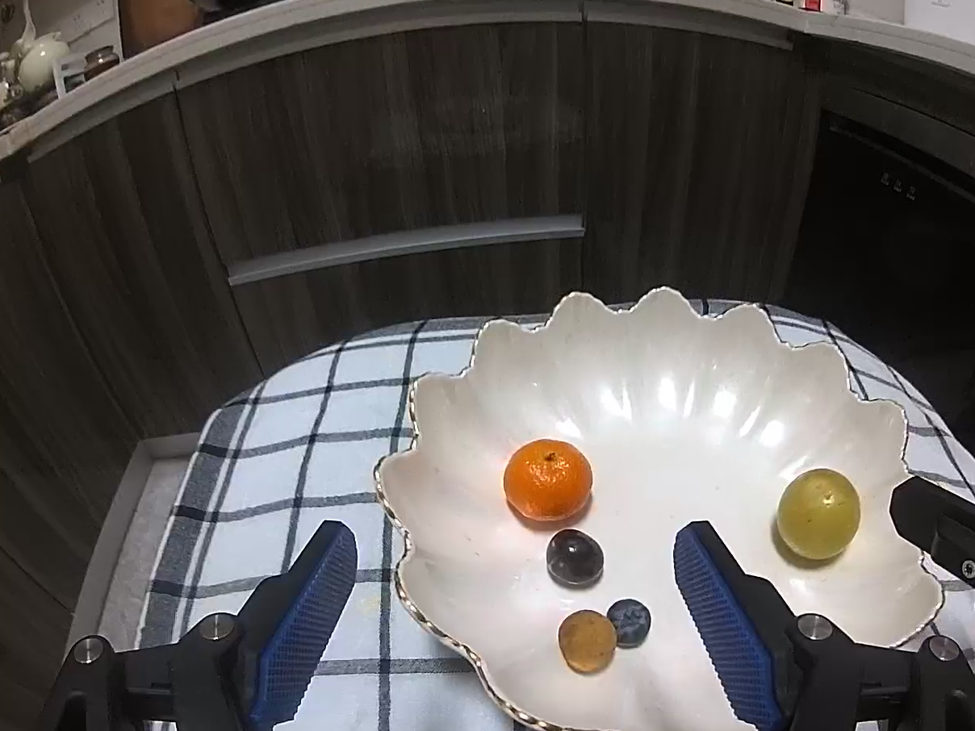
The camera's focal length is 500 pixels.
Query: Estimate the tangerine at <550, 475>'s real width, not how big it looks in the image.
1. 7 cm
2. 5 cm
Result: 2. 5 cm
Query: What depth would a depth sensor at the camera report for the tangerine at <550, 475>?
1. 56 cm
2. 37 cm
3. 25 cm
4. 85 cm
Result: 3. 25 cm
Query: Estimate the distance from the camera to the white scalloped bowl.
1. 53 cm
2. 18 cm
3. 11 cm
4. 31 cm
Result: 4. 31 cm
